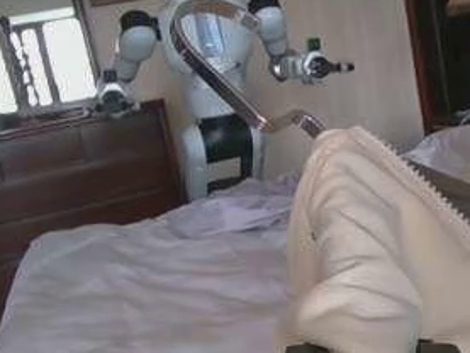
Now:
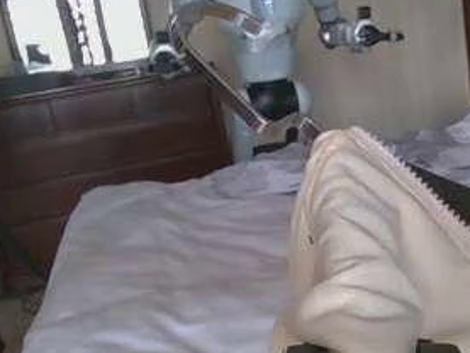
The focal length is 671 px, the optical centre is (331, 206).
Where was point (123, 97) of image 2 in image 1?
[71, 138]
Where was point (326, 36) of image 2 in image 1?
[276, 69]
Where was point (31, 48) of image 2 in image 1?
out of view
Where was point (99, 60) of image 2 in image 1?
[45, 100]
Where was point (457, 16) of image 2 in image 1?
[404, 44]
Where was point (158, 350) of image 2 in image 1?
out of view
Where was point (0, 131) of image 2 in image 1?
out of view
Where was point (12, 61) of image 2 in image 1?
out of view
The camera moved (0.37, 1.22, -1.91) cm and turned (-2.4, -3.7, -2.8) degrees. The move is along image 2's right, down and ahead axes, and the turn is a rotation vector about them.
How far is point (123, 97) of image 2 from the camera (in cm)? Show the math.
Match in image 1: (71, 138)
Lens distortion: small
Corrected for the turn = (71, 138) rotated by (2.4, 3.7, 2.8) degrees = (123, 100)
Parallax in y = 100 − 97 = 3 px, too small to triangulate
Estimated depth ≈ 310.1 cm
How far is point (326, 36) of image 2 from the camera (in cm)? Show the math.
Match in image 1: (276, 69)
Lens distortion: small
Corrected for the turn = (276, 69) rotated by (2.4, 3.7, 2.8) degrees = (327, 38)
Parallax in y = 38 − 36 = 2 px, too small to triangulate
Estimated depth ≈ 242.5 cm
